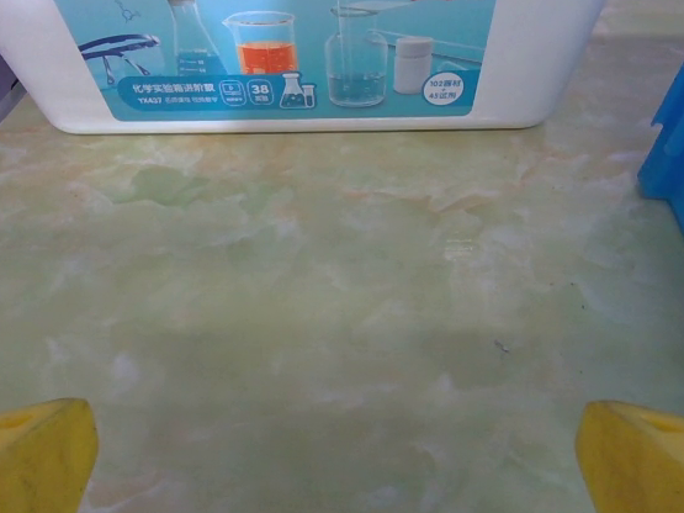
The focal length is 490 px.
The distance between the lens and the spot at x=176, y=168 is 9.6 inches.
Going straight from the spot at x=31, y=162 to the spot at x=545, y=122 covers 10.9 inches.
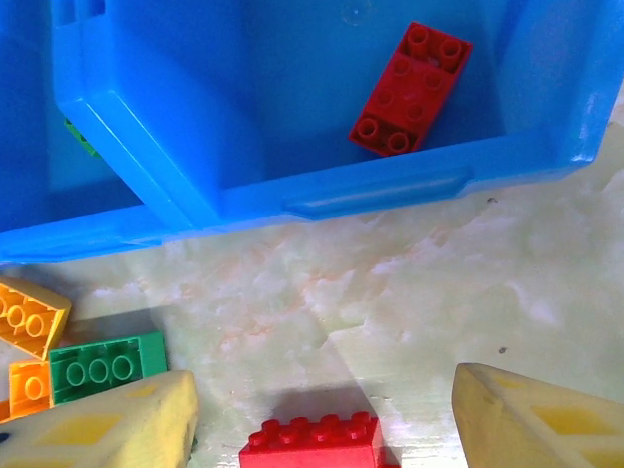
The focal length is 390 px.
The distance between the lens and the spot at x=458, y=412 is 3.6 inches.
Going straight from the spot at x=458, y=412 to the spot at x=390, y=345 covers 4.3 inches.
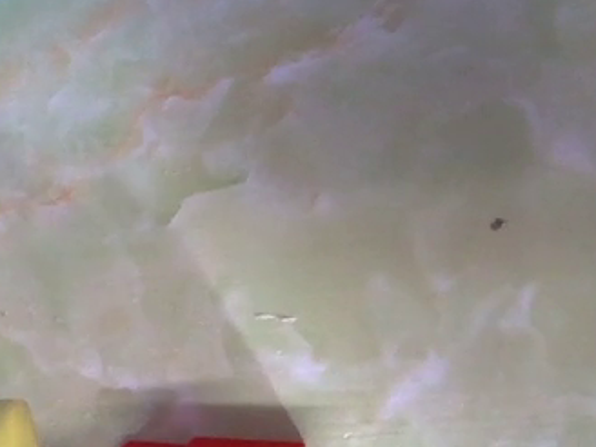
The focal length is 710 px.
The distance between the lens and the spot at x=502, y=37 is 7.0 inches.
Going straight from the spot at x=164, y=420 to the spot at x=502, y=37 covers 5.5 inches.
